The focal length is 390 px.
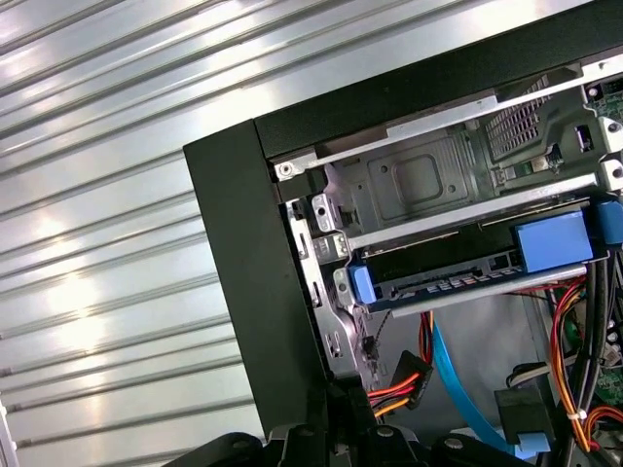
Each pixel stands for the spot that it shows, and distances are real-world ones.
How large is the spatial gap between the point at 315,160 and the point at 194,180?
55 mm

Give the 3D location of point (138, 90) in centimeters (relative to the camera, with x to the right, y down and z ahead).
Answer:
(-16.2, -13.8, 35.9)

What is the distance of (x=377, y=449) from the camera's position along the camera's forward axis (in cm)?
9.7

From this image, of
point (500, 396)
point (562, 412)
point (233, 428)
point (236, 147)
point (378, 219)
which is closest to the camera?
point (500, 396)

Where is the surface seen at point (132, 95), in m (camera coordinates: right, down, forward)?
(-0.168, -0.134, 0.360)

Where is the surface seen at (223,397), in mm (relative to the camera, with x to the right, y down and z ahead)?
(-83, 150, 360)

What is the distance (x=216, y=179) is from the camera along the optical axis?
169 mm

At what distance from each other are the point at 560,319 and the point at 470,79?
16.4 cm

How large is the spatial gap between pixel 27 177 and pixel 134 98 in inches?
5.60

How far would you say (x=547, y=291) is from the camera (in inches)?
11.78

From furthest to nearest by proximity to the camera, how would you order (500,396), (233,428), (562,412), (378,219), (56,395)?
(56,395) > (233,428) > (378,219) > (562,412) > (500,396)

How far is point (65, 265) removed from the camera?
0.385 metres

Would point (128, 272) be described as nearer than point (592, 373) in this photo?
No

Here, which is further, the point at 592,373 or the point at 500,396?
the point at 592,373

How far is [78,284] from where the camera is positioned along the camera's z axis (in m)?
0.383

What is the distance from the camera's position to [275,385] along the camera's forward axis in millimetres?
170

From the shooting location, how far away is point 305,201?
0.174 m

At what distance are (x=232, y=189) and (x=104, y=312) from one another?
0.288m

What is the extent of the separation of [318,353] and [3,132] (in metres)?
0.415

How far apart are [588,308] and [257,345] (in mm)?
202

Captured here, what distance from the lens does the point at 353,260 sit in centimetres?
18.4

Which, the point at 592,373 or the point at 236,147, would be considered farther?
the point at 592,373

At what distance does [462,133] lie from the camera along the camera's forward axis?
1.013ft
